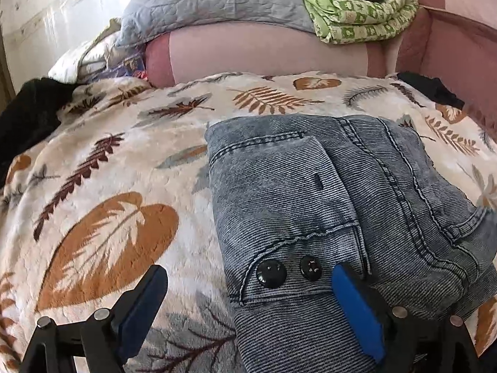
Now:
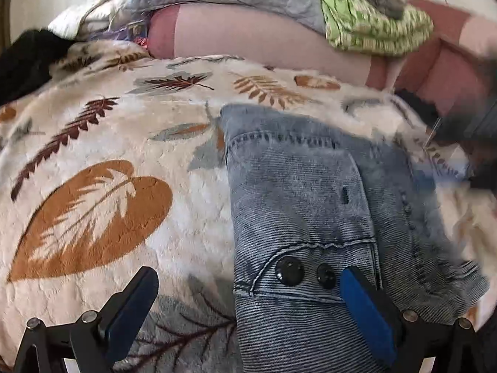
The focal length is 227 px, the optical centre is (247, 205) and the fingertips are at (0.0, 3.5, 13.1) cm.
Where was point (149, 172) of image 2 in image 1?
[157, 200]
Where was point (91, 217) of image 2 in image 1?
[106, 248]
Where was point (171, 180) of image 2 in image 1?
[177, 204]
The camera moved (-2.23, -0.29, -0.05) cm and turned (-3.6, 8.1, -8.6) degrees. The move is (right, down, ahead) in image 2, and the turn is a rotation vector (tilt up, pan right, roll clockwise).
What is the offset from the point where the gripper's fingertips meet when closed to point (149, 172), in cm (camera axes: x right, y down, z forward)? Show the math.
In image 1: (157, 200)
Lens distortion: small
With the camera's turn undone = (157, 200) rotated by (3.6, -8.1, 8.6) degrees = (120, 168)
Parallax in x = 120 − 149 = -29 px
Pixels from centre = 120 − 247 = -127 px
Depth = (focal length × move right − pixels from centre × move ahead) / parallax = (227 × (-2.23) − (-127) × (-0.05)) / (-29) = (-506.21 − 6.35) / (-29) = -512.56 / (-29) = 17.7 cm
Right of the camera ≈ -8.2 cm
Down from the camera ≈ -2.8 cm
From the fingertips = (right, down, depth) − fingertips = (-8.2, -2.8, 17.7) − (0.0, 3.5, 13.1) = (-8.2, -6.3, 4.6) cm
Between the fingers? no
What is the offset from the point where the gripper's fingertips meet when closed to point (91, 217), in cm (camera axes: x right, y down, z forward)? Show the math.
In image 1: (106, 248)
Lens distortion: significant, but it mostly cancels in the depth
With the camera's turn undone = (106, 248) rotated by (3.6, -8.1, 8.6) degrees = (54, 211)
Parallax in x = 54 − 91 = -37 px
Pixels from centre = 54 − 247 = -193 px
Depth = (focal length × move right − pixels from centre × move ahead) / parallax = (227 × (-2.23) − (-193) × (-0.05)) / (-37) = (-506.21 − 9.65) / (-37) = -515.86 / (-37) = 13.9 cm
Right of the camera ≈ -11.5 cm
Down from the camera ≈ 0.9 cm
From the fingertips = (right, down, depth) − fingertips = (-11.5, 0.9, 13.9) − (0.0, 3.5, 13.1) = (-11.5, -2.6, 0.8) cm
Between the fingers? no
